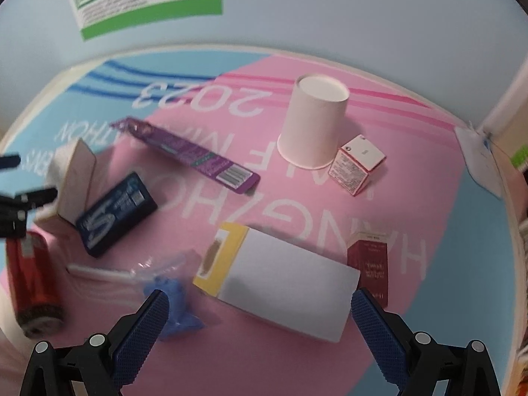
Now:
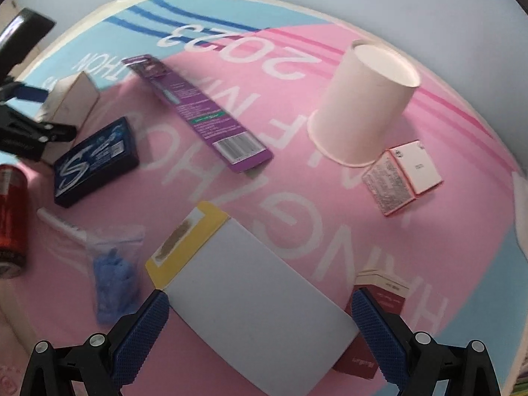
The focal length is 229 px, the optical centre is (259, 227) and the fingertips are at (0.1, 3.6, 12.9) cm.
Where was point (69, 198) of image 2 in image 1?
[102, 247]
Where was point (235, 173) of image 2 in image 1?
[239, 195]
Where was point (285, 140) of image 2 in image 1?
[265, 163]
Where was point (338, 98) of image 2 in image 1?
[296, 123]
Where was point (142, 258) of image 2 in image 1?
[188, 277]
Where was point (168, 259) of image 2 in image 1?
[212, 271]
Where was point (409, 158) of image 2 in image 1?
[356, 149]
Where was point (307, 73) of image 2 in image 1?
[264, 107]
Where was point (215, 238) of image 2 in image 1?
[243, 246]
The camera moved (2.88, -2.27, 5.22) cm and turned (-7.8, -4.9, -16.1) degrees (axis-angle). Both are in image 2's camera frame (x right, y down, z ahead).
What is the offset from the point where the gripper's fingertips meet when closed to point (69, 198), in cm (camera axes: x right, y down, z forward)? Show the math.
In image 1: (102, 247)
Lens distortion: too large to triangulate
Depth by eye ≈ 14.4 cm
Right of the camera ≈ -16.3 cm
Down from the camera ≈ -2.5 cm
From the fingertips = (right, down, depth) − fingertips = (-16.3, -2.5, 14.4) − (0.1, 3.6, 12.9) = (-16.4, -6.1, 1.5) cm
Is that point where the fingertips would close? no
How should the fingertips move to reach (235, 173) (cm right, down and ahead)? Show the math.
In image 1: (239, 195)
Lens distortion: small
Corrected for the turn = (239, 195) rotated by (7.8, 4.9, 16.1) degrees = (272, 161)
Parallax in x = 272 − 235 = 37 px
Pixels from centre = 272 − 259 = 13 px
Depth = (focal length × move right − pixels from centre × move ahead) ÷ parallax = (229 × 2.88 − 13 × 5.22) ÷ 37 = (659.52 − 67.86) ÷ 37 = 591.66 ÷ 37 = 16.0 cm
Right of the camera = (x − centre x) × depth ÷ focal length = (235 − 259) × 16.0 ÷ 229 = -1.7 cm
Down from the camera = (y − centre y) × depth ÷ focal length = (173 − 227) × 16.0 ÷ 229 = -3.8 cm
From the fingertips = (right, down, depth) − fingertips = (-1.7, -3.8, 16.0) − (0.1, 3.6, 12.9) = (-1.8, -7.4, 3.1) cm
Is that point where the fingertips would close? no
